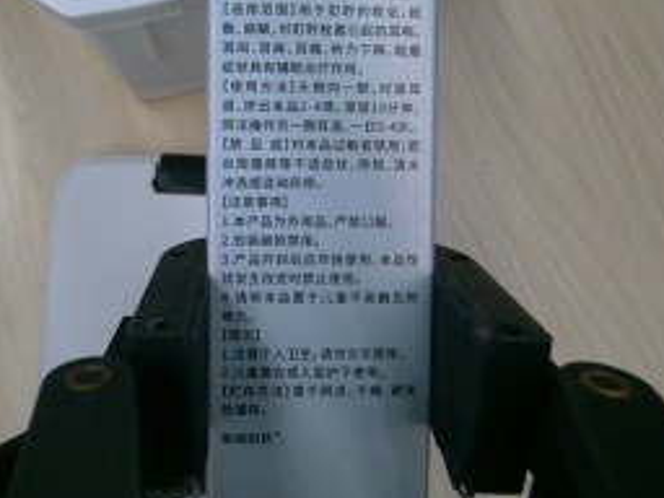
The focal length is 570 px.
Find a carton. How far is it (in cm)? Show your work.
Position in the image: (317, 164)
Edges: (208, 241), (431, 241)
Size in the image = 431 - 208 = 223 px
True size ≈ 3.5 cm
Distance = focal length · true size / size in the image = 570 · 3.5 / 223 = 8.9 cm
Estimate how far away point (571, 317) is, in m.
0.329
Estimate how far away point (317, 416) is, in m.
0.089
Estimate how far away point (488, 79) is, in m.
0.339
